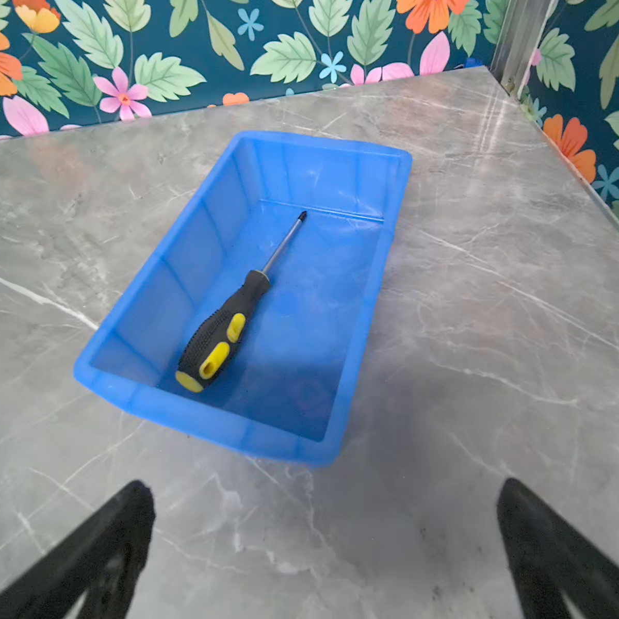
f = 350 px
Compute the distance along the gripper's forward axis from the finger tips to the blue plastic bin seen at x=221, y=424. I need it in centimetres. Reply in plain English.
Answer:
Estimated 4.9 cm.
How far in front of the end effector tip, along its axis, is the black-and-yellow screwdriver seen at x=226, y=327, in centimetres? Reply in plain English.
Answer:
About 12.4 cm.
how far sideways is the black-and-yellow screwdriver seen at x=226, y=327 from the tool tip
I need it in centimetres. Reply in plain English.
Answer:
Best guess: 5.2 cm left.
My fingers vs the blue plastic bin seen at x=221, y=424: how far apart, left to right, in centimetres? Reply in plain English.
Answer:
My estimate is 3.9 cm left.
